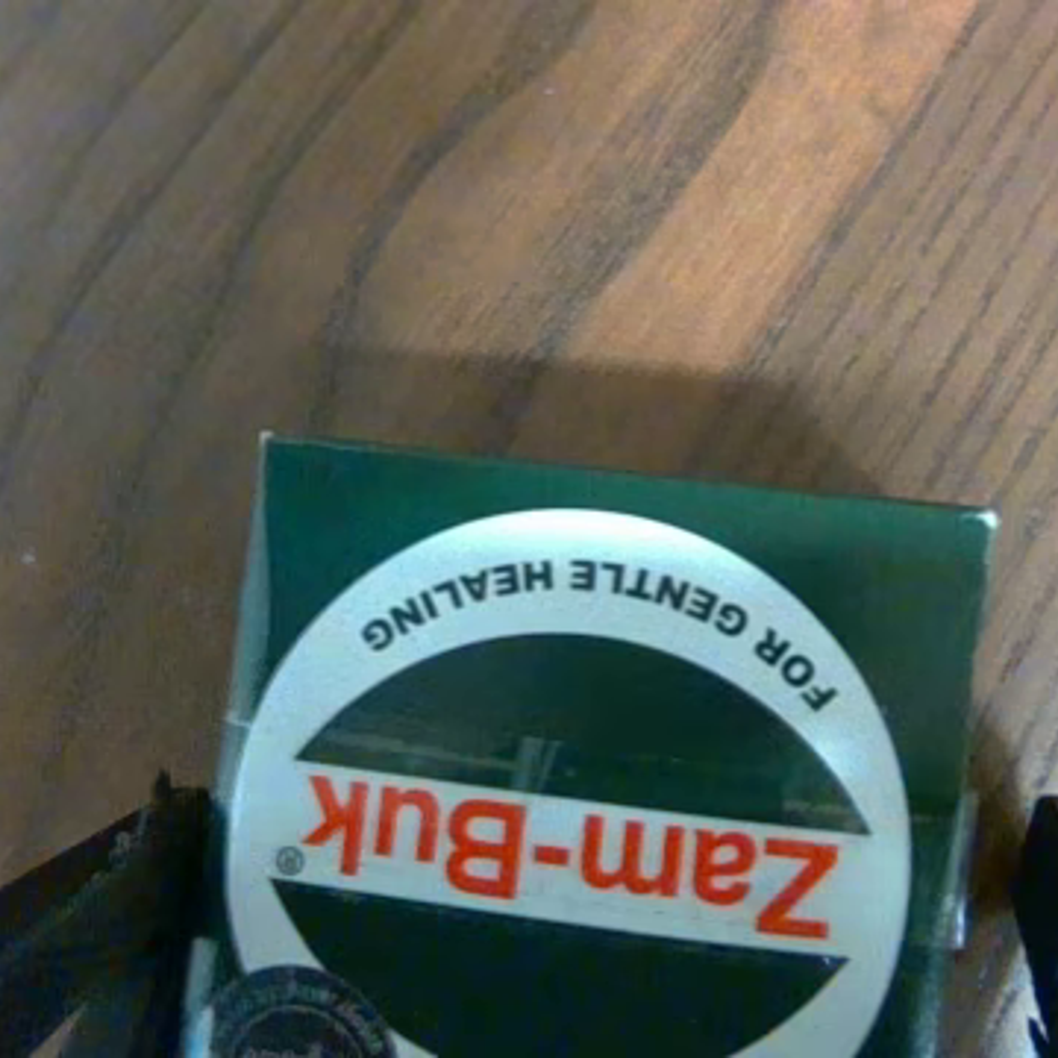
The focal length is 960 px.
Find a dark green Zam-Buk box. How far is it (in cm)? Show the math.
Position in the image: (598, 806)
Endpoints: (228, 741), (970, 818)
Size in pixels = √((970 - 228)² + (818 - 741)²) = 746 px
Actual size ≈ 6.1 cm
Depth = focal length × actual size / size in pixels = 960 × 6.1 / 746 = 7.8 cm
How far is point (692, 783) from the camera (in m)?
0.076
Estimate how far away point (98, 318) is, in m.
0.110
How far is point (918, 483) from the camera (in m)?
0.101
